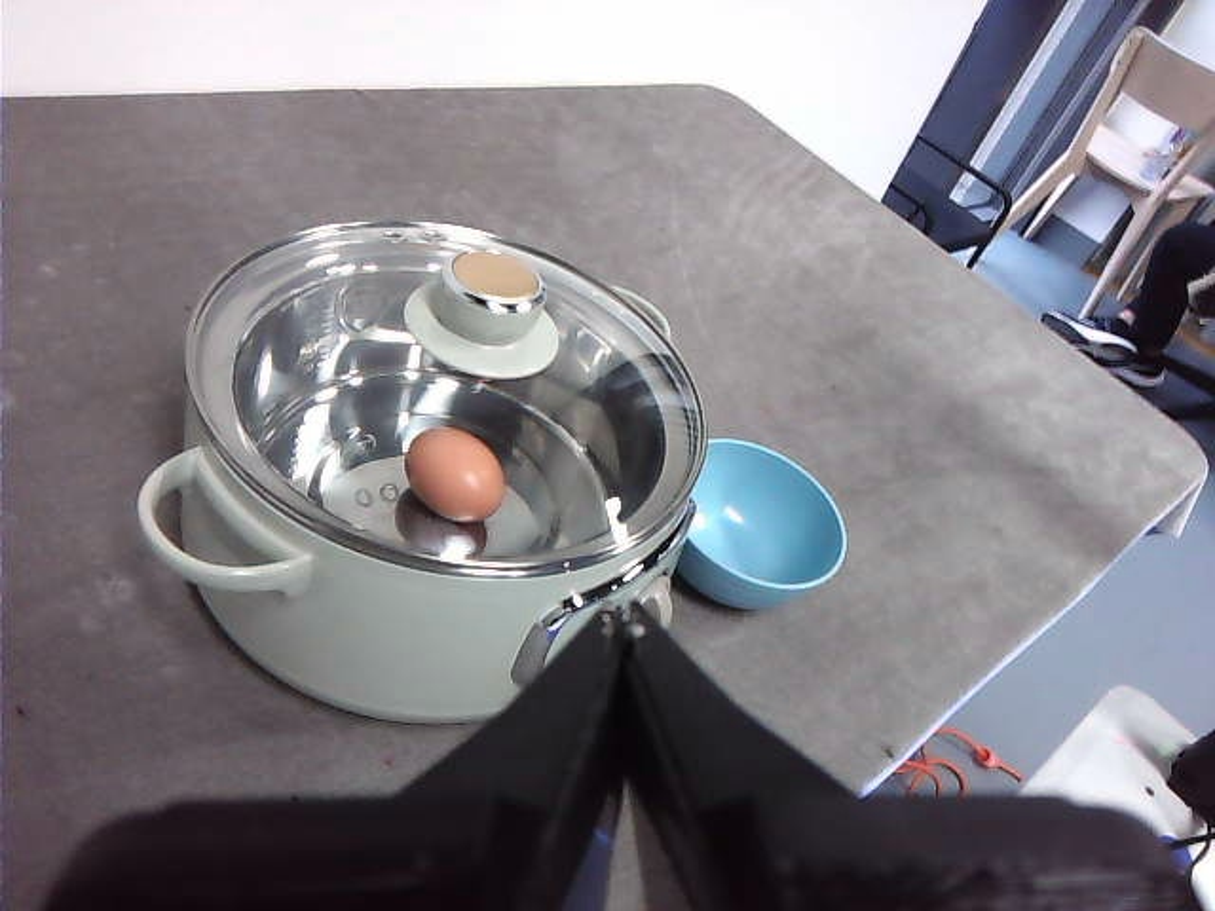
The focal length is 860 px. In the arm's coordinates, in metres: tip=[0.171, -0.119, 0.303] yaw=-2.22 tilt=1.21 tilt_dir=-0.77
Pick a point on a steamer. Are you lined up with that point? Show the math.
Steamer: pixel (361, 632)
Going straight down, the gripper lands: below the picture
Offset right in the picture ≈ -0.052 m
Offset up in the picture ≈ 0.141 m
Picture right, in the arm's axes = (cos(yaw), sin(yaw)) = (cos(-2.22), sin(-2.22)) = (-0.605, -0.797)
Picture up, in the arm's axes = (-sin(yaw), cos(yaw)) = (0.797, -0.605)
Move = offset right · picture right + offset up · picture up = -0.052 · (-0.605, -0.797) + 0.141 · (0.797, -0.605) = (0.144, -0.044) m
Target = tip + move = (0.171, -0.119) + (0.144, -0.044) = (0.315, -0.163) m
Distance to move = √(0.144² + (-0.044)²) = 0.151 m
Lined up (within 0.02 m)? 0.151 ≥ 0.02, so no
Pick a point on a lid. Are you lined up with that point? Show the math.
Lid: pixel (627, 409)
Going straight down, the gripper lands: below the picture
Offset right in the picture ≈ 0.057 m
Offset up in the picture ≈ 0.296 m
Picture right, in the arm's axes = (cos(yaw), sin(yaw)) = (cos(-2.22), sin(-2.22)) = (-0.605, -0.797)
Picture up, in the arm's axes = (-sin(yaw), cos(yaw)) = (0.797, -0.605)
Move = offset right · picture right + offset up · picture up = 0.057 · (-0.605, -0.797) + 0.296 · (0.797, -0.605) = (0.201, -0.225) m
Target = tip + move = (0.171, -0.119) + (0.201, -0.225) = (0.372, -0.344) m
Distance to move = √(0.201² + (-0.225)²) = 0.302 m
Lined up (within 0.02 m)? 0.302 ≥ 0.02, so no
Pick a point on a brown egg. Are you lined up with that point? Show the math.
Brown egg: pixel (454, 475)
Going straight down, the gripper lands: below the picture
Offset right in the picture ≈ -0.027 m
Offset up in the picture ≈ 0.243 m
Picture right, in the arm's axes = (cos(yaw), sin(yaw)) = (cos(-2.22), sin(-2.22)) = (-0.605, -0.797)
Picture up, in the arm's axes = (-sin(yaw), cos(yaw)) = (0.797, -0.605)
Move = offset right · picture right + offset up · picture up = -0.027 · (-0.605, -0.797) + 0.243 · (0.797, -0.605) = (0.210, -0.125) m
Target = tip + move = (0.171, -0.119) + (0.210, -0.125) = (0.381, -0.244) m
Distance to move = √(0.210² + (-0.125)²) = 0.244 m
Lined up (within 0.02 m)? 0.244 ≥ 0.02, so no
